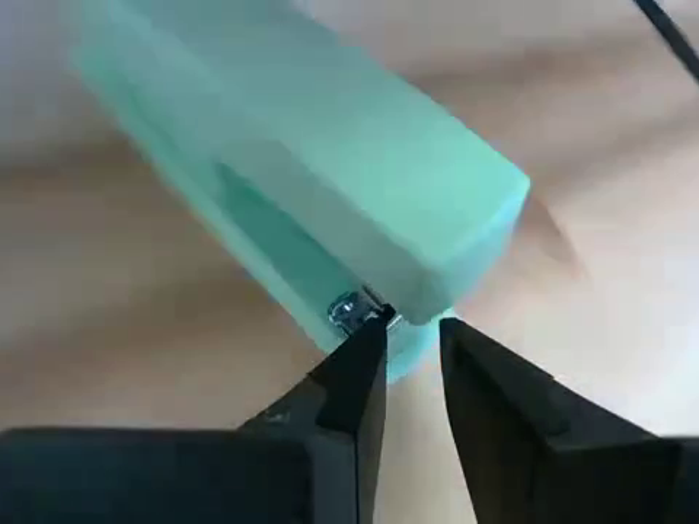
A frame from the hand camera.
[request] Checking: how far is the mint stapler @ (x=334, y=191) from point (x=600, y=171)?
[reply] around 0.131 metres
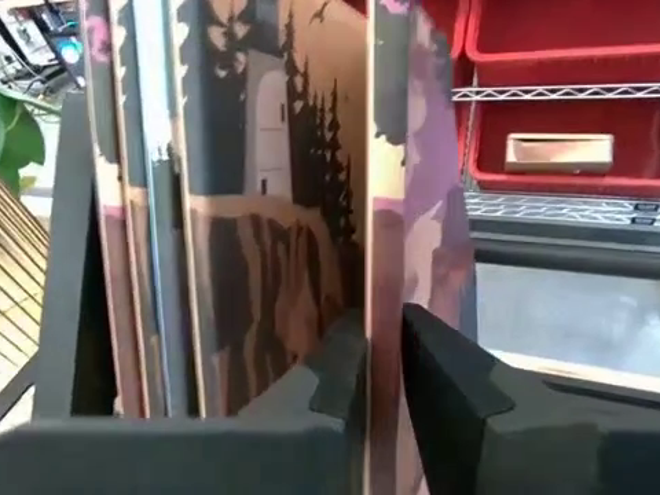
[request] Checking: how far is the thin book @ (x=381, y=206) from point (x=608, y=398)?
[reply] around 0.274 metres
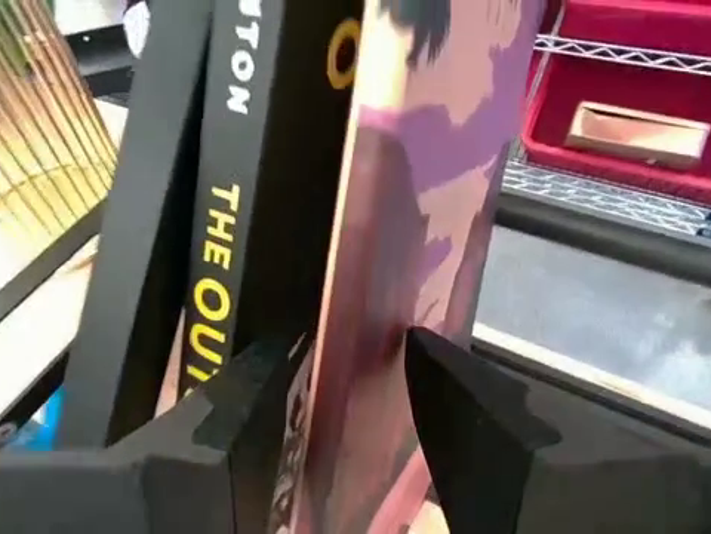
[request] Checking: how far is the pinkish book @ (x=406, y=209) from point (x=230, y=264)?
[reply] around 0.036 metres
